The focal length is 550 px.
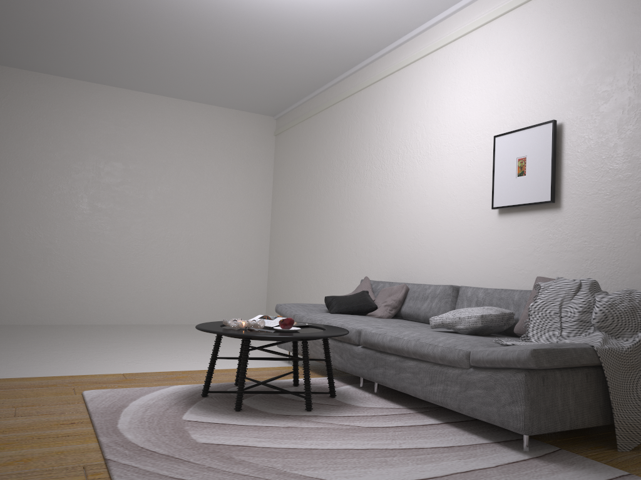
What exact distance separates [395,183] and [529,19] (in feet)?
6.54

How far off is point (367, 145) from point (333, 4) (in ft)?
5.34

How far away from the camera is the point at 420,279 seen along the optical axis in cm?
511

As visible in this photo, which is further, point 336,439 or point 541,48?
point 541,48

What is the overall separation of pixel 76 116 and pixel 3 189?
129 cm

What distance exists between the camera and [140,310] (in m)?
7.60

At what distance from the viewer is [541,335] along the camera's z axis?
3.09 meters

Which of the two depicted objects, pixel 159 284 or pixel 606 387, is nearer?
pixel 606 387

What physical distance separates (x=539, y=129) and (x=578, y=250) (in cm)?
91

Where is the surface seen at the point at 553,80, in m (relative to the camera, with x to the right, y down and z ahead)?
(1.49, -1.14, 3.92)

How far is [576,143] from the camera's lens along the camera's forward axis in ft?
12.2

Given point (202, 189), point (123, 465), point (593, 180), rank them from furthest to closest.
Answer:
point (202, 189)
point (593, 180)
point (123, 465)

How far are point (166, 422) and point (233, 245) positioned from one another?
18.4 ft

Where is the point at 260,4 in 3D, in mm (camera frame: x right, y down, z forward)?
(-750, -2144, 5031)

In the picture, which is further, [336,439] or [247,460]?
[336,439]

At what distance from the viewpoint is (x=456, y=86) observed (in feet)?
16.0

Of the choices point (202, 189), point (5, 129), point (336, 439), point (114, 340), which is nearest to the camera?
point (336, 439)

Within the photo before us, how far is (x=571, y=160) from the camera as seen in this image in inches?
147

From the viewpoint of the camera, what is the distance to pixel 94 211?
7.37 m

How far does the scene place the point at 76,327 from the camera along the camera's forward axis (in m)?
6.93

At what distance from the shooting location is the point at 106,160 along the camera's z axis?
745cm

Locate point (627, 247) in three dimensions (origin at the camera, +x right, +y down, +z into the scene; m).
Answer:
(1.72, 0.04, 3.34)

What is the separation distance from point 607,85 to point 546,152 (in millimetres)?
563
